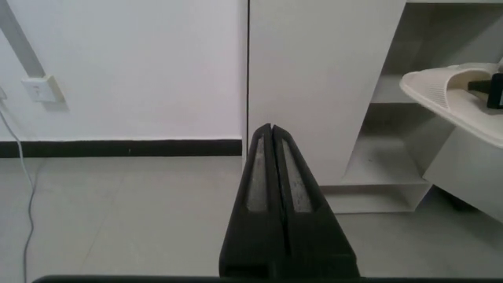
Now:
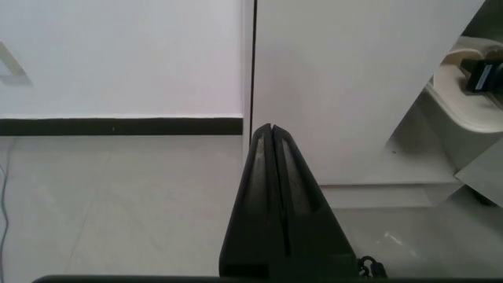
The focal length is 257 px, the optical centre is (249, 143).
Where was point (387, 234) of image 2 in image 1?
[372, 235]
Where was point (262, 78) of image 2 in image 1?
[255, 83]
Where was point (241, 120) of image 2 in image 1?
[240, 142]
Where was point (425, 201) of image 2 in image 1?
[404, 208]
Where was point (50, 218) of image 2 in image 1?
[69, 224]
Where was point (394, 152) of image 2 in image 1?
[369, 160]
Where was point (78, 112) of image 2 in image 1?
[101, 134]
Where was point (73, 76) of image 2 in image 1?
[103, 103]
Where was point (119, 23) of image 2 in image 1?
[146, 61]
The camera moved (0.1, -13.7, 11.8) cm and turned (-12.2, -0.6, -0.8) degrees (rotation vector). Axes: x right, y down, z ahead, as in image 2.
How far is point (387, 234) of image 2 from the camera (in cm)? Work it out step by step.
Match in image 1: (372, 235)
Lens distortion: small
With the camera's turn undone = (372, 235) rotated by (12.2, 0.6, 0.8) degrees = (368, 179)
Parallax in y = 179 - 234 = -55 px
Pixels from centre = 179 - 143 = 36 px
Depth = (focal length * move down - pixels from centre * move ahead) / parallax = (257 * (-13.7) - 36 * 11.8) / (-55) = (-3520.9 - 424.8) / (-55) = -3945.7 / (-55) = 71.7 cm
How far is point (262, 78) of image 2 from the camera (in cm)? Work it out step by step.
Match in image 1: (255, 83)
Lens distortion: small
With the camera's turn undone = (255, 83) rotated by (12.2, 0.6, 0.8) degrees = (260, 21)
Parallax in y = 21 - 78 = -57 px
Pixels from centre = 21 - 143 = -122 px
Depth = (focal length * move down - pixels from centre * move ahead) / parallax = (257 * (-13.7) - (-122) * 11.8) / (-57) = (-3520.9 - (-1439.6)) / (-57) = -2081.3 / (-57) = 36.5 cm
